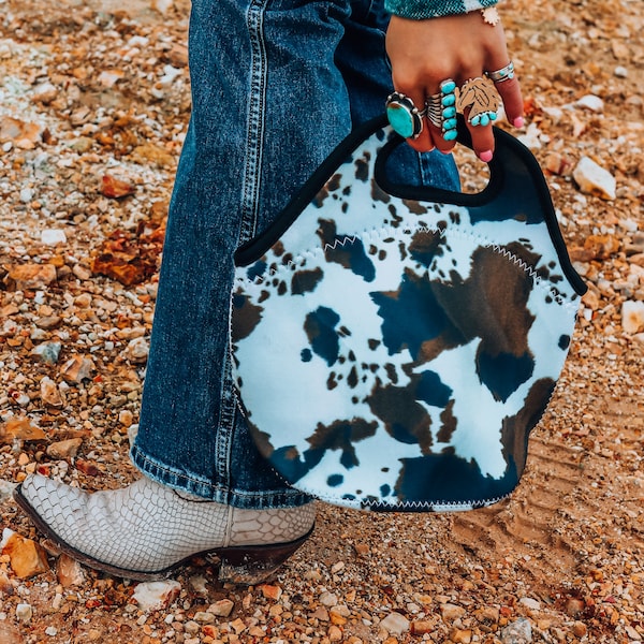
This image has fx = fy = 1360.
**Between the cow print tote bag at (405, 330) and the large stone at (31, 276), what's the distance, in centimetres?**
about 67.0 cm

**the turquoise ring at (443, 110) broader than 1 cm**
yep

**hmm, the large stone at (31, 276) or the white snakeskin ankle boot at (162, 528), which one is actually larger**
the white snakeskin ankle boot

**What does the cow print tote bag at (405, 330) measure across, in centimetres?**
about 27.4 cm

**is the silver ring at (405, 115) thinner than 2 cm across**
nope

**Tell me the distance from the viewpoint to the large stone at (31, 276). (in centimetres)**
about 161.6 cm

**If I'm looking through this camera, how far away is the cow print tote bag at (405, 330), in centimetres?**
about 109.2 cm

